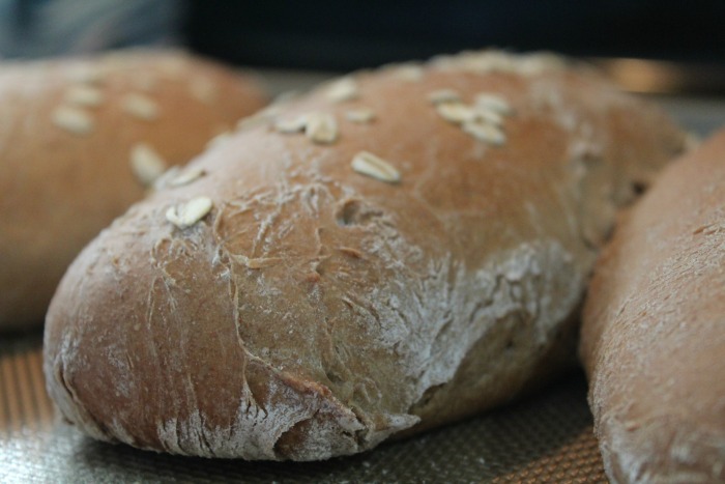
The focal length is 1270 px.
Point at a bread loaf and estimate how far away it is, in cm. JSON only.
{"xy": [355, 263], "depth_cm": 31.2}
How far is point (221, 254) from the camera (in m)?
0.309
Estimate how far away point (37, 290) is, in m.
0.402
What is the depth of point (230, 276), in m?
0.305
